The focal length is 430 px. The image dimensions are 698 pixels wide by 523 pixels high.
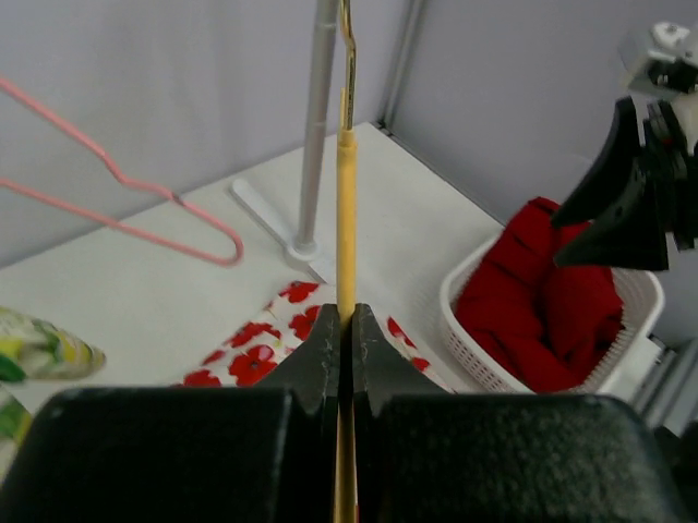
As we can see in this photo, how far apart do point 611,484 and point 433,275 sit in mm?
677

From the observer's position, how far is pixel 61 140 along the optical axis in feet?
1.740

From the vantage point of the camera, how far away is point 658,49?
0.808 feet

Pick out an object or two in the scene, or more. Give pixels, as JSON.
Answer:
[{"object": "yellow hanger", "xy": [347, 208]}]

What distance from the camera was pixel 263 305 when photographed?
60.6 centimetres

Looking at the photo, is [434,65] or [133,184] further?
[434,65]

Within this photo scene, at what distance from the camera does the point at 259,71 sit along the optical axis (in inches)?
26.10

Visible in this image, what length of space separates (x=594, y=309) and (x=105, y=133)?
72.0cm

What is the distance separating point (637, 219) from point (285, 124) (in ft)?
2.031

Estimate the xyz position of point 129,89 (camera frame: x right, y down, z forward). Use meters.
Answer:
(-0.279, -0.219, 0.545)

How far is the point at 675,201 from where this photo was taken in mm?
280

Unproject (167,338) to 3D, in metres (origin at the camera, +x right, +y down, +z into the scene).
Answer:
(-0.234, 0.104, 0.554)

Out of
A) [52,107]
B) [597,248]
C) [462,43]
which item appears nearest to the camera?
[597,248]

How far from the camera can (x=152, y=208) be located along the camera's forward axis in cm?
68.8

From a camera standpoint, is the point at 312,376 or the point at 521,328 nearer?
the point at 312,376

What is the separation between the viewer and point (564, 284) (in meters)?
0.620

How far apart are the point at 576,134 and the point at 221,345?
2.126ft

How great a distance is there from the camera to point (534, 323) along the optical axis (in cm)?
61.2
